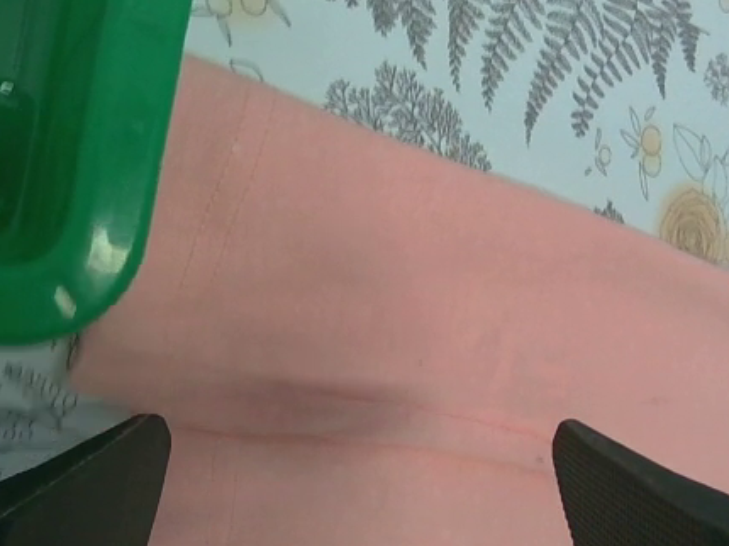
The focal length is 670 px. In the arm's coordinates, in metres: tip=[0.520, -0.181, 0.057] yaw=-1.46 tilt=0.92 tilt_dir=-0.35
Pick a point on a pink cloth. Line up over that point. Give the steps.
Pink cloth: at (365, 324)
Going straight down, the gripper lands at: (294, 410)
Error right in the picture: about 0.020 m
Error up in the picture: about 0.022 m
Picture right, in the arm's axes = (cos(yaw), sin(yaw)) = (cos(-1.46), sin(-1.46)) = (0.111, -0.994)
Picture up, in the arm's axes = (-sin(yaw), cos(yaw)) = (0.994, 0.111)
Move = error right * picture right + error up * picture up = 0.020 * (0.111, -0.994) + 0.022 * (0.994, 0.111) = (0.024, -0.017) m
Goal = tip + move = (0.520, -0.181) + (0.024, -0.017) = (0.544, -0.198) m
Length of the move = sqrt(0.024^2 + (-0.017)^2) = 0.029 m
Already lined up (within 0.02 m)? 0.029 >= 0.02, so no
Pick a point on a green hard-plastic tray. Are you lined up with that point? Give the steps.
Green hard-plastic tray: at (7, 66)
Going straight down, the gripper lands at: (294, 410)
Error right in the picture: about -0.065 m
Error up in the picture: about 0.078 m
Picture right, in the arm's axes = (cos(yaw), sin(yaw)) = (cos(-1.46), sin(-1.46)) = (0.111, -0.994)
Picture up, in the arm's axes = (-sin(yaw), cos(yaw)) = (0.994, 0.111)
Move = error right * picture right + error up * picture up = -0.065 * (0.111, -0.994) + 0.078 * (0.994, 0.111) = (0.070, 0.073) m
Goal = tip + move = (0.520, -0.181) + (0.070, 0.073) = (0.590, -0.108) m
Length of the move = sqrt(0.070^2 + 0.073^2) = 0.101 m
Lined up (within 0.02 m)? 0.101 >= 0.02, so no
